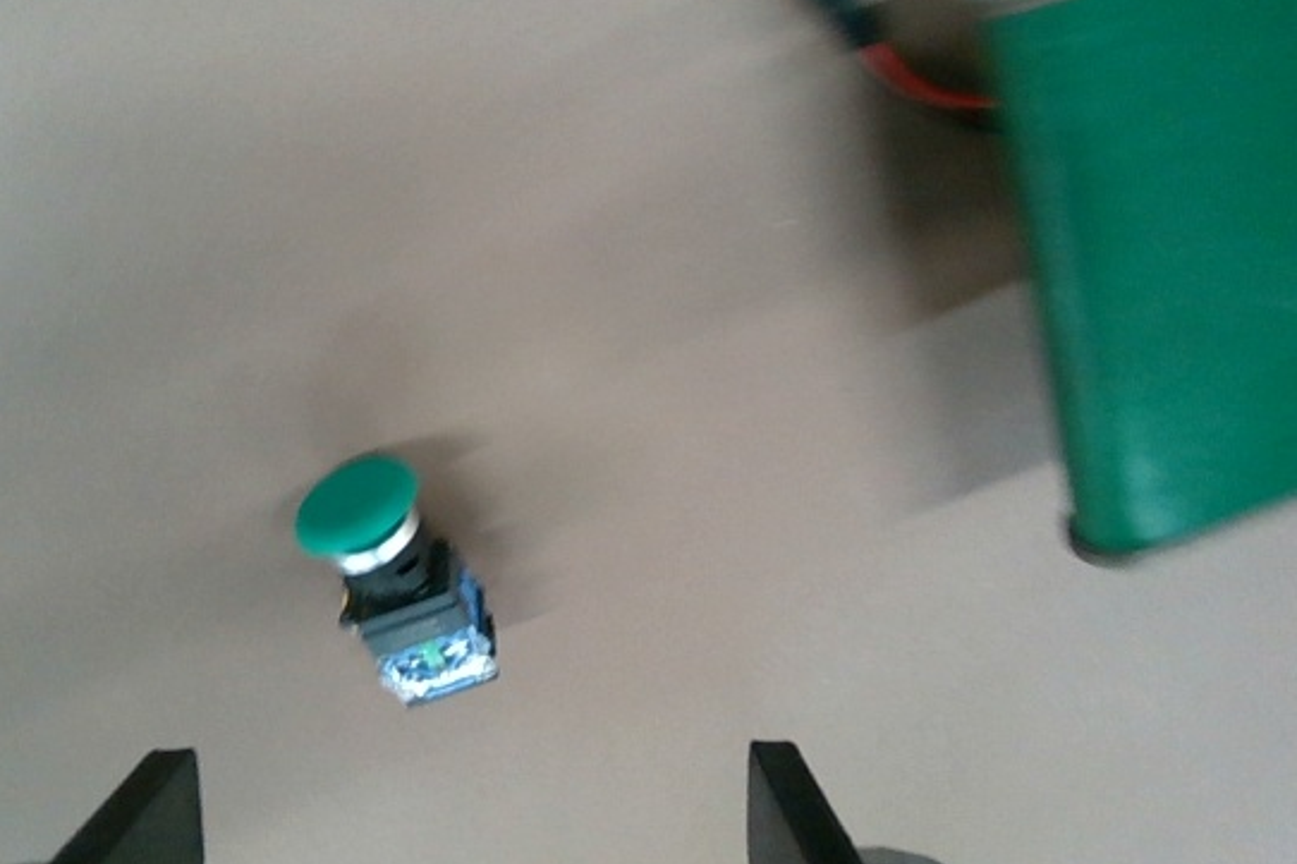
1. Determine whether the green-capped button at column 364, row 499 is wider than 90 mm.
no
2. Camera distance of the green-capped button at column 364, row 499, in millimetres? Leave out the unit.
271
